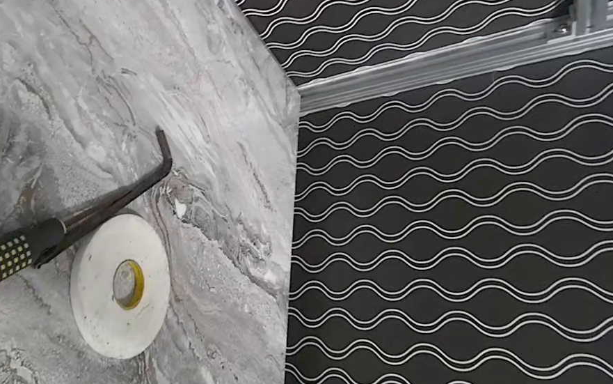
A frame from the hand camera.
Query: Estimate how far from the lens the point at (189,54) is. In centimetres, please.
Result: That's 54.3 cm.
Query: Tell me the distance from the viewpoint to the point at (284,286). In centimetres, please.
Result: The camera is 72.6 cm from the point at (284,286).
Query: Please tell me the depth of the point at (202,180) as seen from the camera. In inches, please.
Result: Roughly 21.3 in from the viewpoint.
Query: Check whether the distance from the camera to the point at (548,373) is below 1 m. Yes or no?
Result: yes
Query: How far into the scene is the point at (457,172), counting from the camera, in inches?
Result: I'd estimate 30.3 in.
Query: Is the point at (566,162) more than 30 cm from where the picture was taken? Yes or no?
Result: yes
